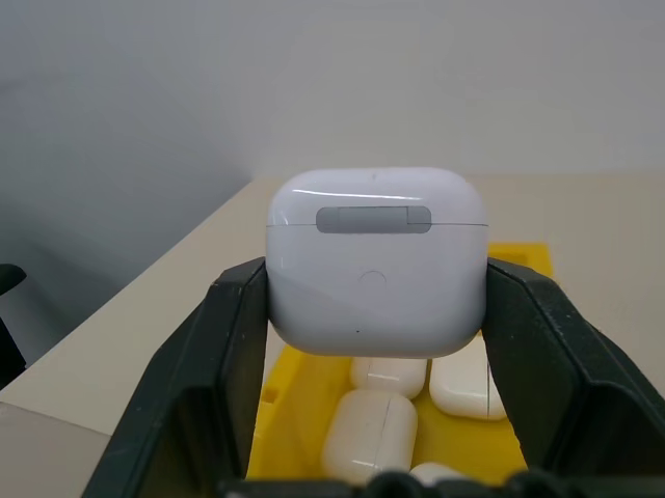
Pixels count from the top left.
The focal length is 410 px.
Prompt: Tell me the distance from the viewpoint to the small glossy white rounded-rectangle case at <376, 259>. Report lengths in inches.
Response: About 3.4 inches

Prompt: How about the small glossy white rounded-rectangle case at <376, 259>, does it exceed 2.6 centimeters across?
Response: Yes

